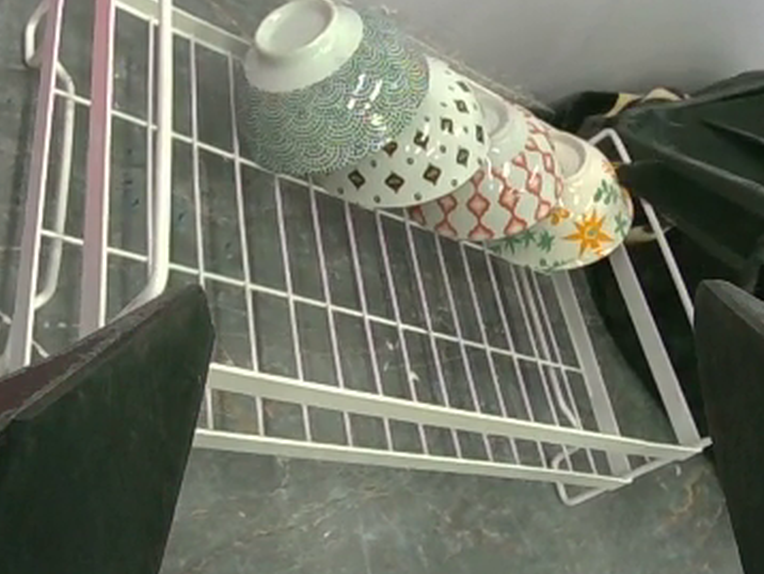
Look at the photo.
Before I do anything, I need to know how wide the grey hex-patterned bowl located at x=336, y=80 is. I need it in inches. Answer: 3.7 inches
